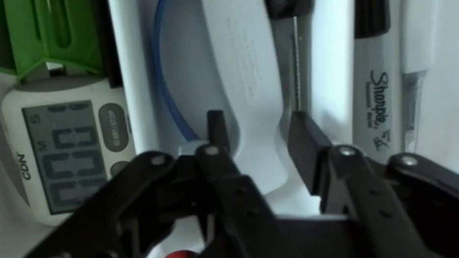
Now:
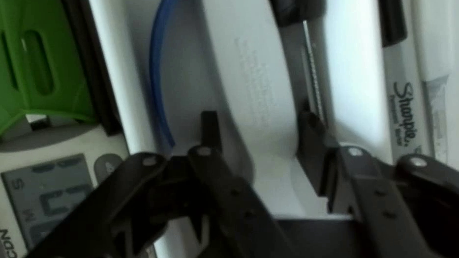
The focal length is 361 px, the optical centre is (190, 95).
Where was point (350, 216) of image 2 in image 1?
on the gripper
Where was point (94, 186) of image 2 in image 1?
[97, 128]
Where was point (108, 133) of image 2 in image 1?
[112, 86]
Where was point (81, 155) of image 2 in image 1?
[89, 102]
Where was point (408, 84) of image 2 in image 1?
[384, 74]
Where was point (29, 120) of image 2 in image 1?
[48, 67]
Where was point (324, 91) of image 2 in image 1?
[305, 71]
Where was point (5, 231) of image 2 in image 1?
[22, 155]
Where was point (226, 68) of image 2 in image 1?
[218, 41]
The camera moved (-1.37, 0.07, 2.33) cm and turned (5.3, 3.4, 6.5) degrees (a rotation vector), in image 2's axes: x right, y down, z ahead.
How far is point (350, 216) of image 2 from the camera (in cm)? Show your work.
Same point in image 1: it moves with the camera, so can't triangulate
Depth ≈ 9.9 cm
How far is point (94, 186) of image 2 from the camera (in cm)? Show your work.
Same point in image 1: (97, 128)
Lens distortion: small
Corrected for the turn = (97, 128) rotated by (-5.3, -3.4, -6.5) degrees = (79, 175)
Parallax in x = 79 − 94 = -15 px
Pixels from centre = 79 − 190 = -111 px
Depth = (focal length × move right − pixels from centre × move ahead) ÷ parallax = (361 × (-1.37) − (-111) × 2.33) ÷ (-15) = (-494.57 − (-258.63)) ÷ (-15) = -235.94 ÷ (-15) = 15.7 cm
